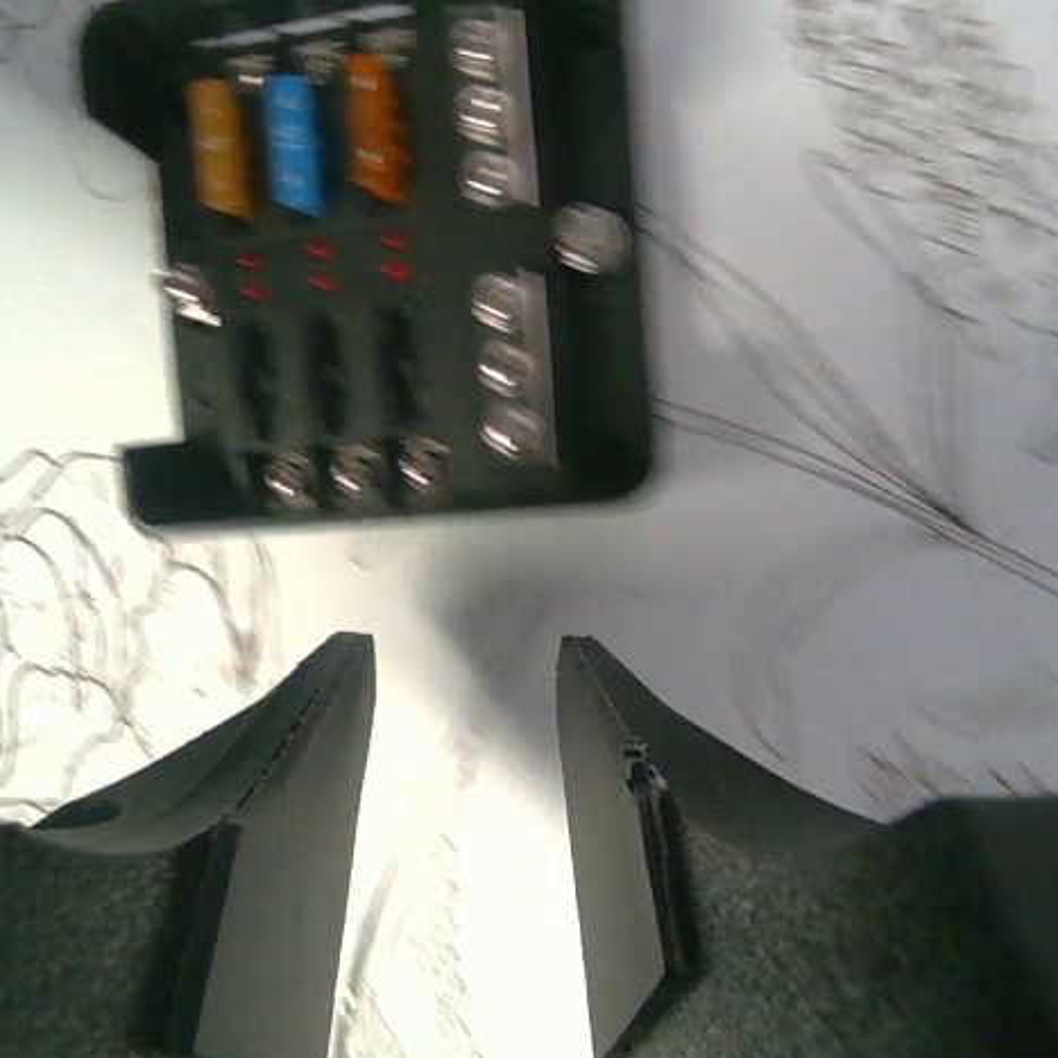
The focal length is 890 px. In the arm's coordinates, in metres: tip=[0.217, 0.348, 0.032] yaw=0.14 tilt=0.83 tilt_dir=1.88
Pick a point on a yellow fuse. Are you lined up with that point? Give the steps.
Yellow fuse: at (216, 125)
Where the gripper would land if it went straight down: (471, 635)
Gap right in the picture ≈ -0.032 m
Gap up in the picture ≈ 0.084 m
Picture right, in the arm's axes = (cos(yaw), sin(yaw)) = (cos(0.14), sin(0.14)) = (0.990, 0.140)
Picture up, in the arm's axes = (-sin(yaw), cos(yaw)) = (-0.140, 0.990)
Move = gap right * picture right + gap up * picture up = -0.032 * (0.990, 0.140) + 0.084 * (-0.140, 0.990) = (-0.043, 0.079) m
Goal = tip + move = (0.217, 0.348) + (-0.043, 0.079) = (0.174, 0.427) m
Distance to move = sqrt((-0.043)^2 + 0.079^2) = 0.090 m
Lined up (within 0.02 m)? 0.090 >= 0.02, so no
